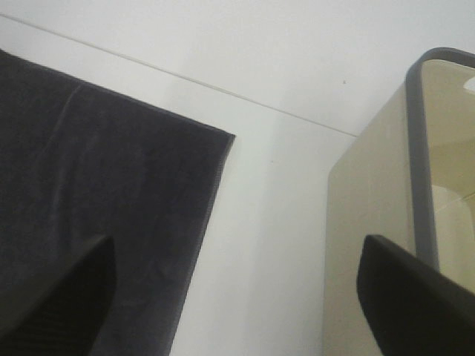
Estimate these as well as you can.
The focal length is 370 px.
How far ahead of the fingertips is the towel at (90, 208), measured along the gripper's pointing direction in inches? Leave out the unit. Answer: 10.4
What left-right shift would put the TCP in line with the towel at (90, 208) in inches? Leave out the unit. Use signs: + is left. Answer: +6.1
